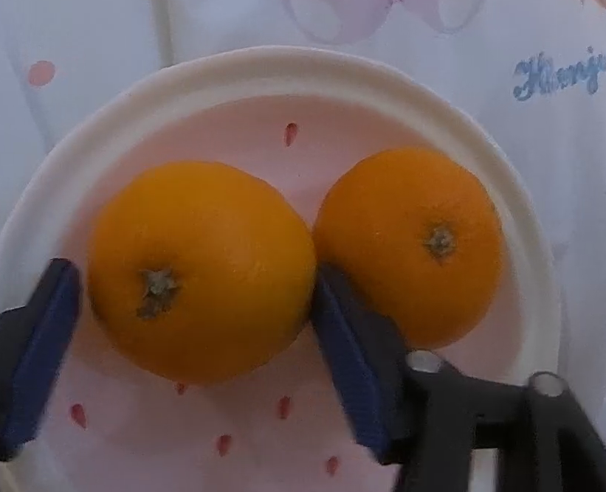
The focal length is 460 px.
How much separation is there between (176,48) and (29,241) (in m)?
0.086

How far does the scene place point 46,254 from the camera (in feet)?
0.397

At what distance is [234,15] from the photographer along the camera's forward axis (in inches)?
6.10

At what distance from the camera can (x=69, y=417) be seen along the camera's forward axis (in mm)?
126

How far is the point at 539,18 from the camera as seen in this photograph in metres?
0.192

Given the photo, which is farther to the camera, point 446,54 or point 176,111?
point 446,54

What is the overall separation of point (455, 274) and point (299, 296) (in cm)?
4.5

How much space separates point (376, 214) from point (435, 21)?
0.110m

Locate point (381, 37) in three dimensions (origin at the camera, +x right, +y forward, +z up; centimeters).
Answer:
(3.5, 17.1, 8.3)

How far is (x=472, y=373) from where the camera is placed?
0.560ft

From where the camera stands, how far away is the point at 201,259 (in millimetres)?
97

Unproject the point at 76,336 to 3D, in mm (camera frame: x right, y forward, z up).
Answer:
(-70, 131, -32)

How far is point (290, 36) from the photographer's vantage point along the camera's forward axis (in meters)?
0.162

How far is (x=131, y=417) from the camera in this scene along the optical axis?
5.44 inches

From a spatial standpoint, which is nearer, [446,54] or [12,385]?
[12,385]

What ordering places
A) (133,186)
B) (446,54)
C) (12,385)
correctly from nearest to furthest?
1. (12,385)
2. (133,186)
3. (446,54)

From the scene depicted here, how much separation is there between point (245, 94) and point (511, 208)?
0.361 ft

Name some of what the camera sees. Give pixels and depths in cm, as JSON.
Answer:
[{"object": "plate", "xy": [264, 72], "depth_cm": 14.2}]
